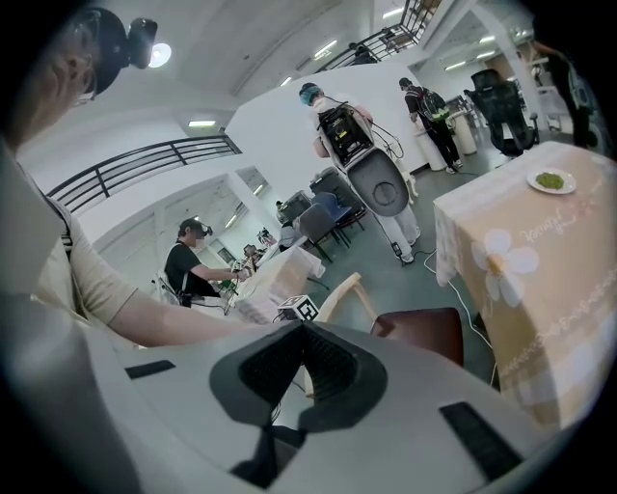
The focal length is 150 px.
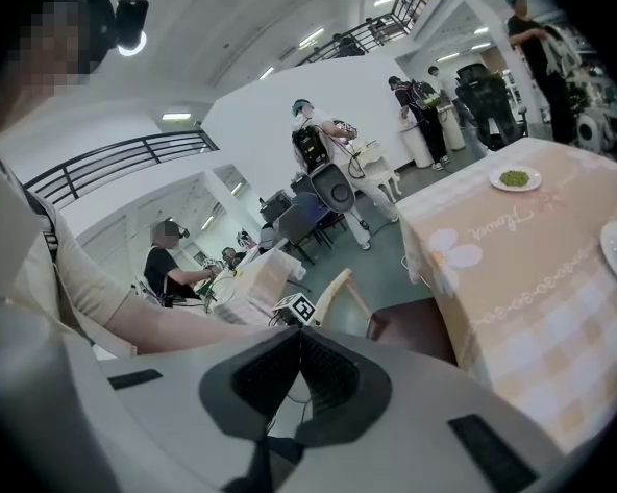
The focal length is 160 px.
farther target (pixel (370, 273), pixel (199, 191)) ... pixel (199, 191)
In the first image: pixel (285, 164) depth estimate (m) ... 3.0
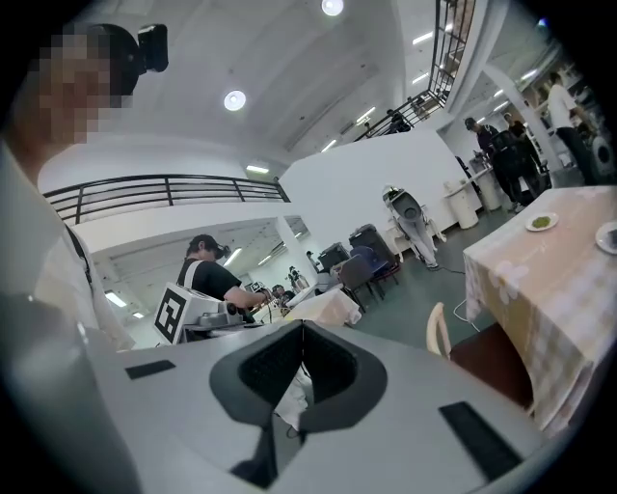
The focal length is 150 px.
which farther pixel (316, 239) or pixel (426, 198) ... pixel (316, 239)
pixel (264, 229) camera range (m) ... 4.3
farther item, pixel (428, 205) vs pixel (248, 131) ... pixel (248, 131)
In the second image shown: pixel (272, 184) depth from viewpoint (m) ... 3.3
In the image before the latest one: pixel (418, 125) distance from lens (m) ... 1.8
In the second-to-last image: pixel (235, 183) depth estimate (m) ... 3.8
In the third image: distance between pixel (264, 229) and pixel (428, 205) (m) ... 4.2
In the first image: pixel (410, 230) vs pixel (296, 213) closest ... pixel (410, 230)
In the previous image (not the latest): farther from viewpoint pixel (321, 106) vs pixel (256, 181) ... pixel (256, 181)
